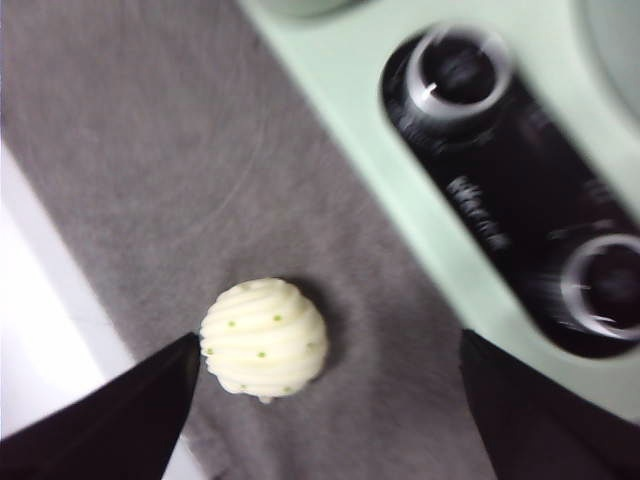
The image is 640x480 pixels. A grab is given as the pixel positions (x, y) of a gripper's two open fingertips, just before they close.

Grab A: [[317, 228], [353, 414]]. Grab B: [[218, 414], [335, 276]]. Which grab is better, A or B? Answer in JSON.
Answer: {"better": "B", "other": "slips"}

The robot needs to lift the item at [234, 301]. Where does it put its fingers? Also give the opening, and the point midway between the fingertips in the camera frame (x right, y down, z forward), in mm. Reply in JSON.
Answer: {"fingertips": [[226, 266], [316, 403]], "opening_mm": 77, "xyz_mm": [-27, 45, 215]}

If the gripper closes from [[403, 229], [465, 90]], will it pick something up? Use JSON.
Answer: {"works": false, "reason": "finger_hits_object"}

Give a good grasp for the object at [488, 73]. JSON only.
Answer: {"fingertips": [[416, 158], [474, 20]]}

